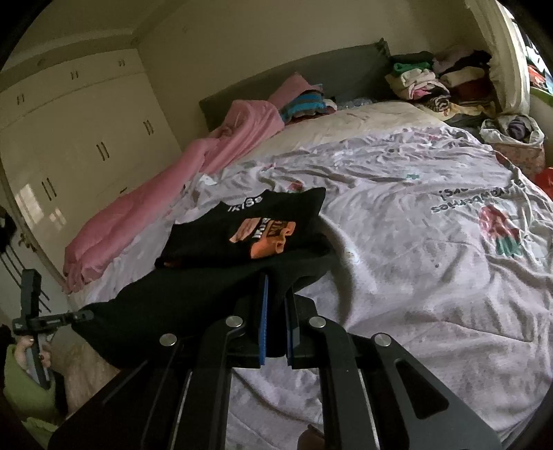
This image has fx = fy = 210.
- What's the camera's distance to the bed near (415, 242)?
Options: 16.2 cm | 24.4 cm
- 24.4 cm
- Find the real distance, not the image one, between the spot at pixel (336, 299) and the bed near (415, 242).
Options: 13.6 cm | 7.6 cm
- 13.6 cm
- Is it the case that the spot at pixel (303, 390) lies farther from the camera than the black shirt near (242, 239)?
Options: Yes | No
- No
